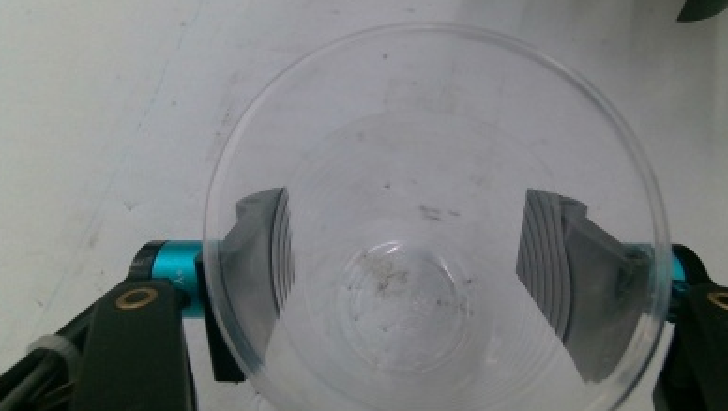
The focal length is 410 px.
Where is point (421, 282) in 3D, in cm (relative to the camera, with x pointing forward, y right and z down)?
(14.9, 2.1, 2.8)

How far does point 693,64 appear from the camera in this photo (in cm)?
18.7

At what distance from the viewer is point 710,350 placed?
0.06 metres

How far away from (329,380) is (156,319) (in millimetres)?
77

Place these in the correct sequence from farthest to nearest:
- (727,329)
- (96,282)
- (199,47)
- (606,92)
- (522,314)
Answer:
(199,47) → (606,92) → (96,282) → (522,314) → (727,329)

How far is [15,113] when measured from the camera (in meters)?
0.19

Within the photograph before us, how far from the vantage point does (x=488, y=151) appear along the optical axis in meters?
0.18

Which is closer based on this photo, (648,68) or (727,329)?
(727,329)

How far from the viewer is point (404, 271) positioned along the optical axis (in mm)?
152

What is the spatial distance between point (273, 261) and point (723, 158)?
0.627 feet

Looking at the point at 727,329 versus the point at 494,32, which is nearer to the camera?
the point at 727,329

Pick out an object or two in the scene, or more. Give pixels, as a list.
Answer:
- clear plastic cup (436, 243)

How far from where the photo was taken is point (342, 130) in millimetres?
183

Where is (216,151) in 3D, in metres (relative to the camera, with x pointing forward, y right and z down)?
(0.181, -0.065, -0.024)

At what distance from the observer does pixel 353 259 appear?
0.516ft

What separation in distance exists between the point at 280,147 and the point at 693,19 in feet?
0.54

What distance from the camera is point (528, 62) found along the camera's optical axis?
190 mm

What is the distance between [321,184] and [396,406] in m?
0.09
